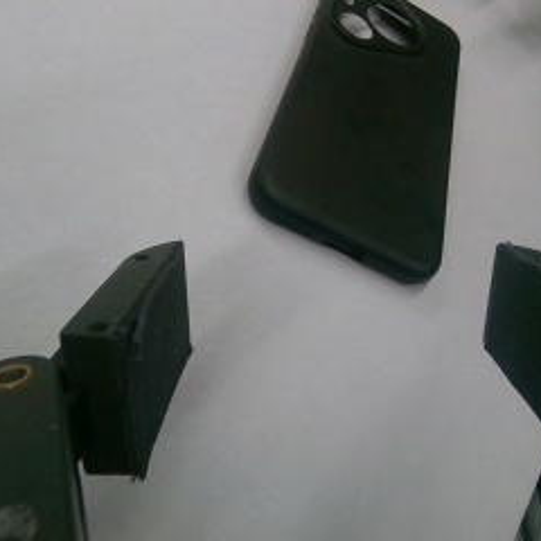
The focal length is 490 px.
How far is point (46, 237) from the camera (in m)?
0.140
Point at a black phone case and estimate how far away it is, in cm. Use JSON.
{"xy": [350, 172], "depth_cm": 18.3}
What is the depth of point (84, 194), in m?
0.150
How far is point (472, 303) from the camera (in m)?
0.195
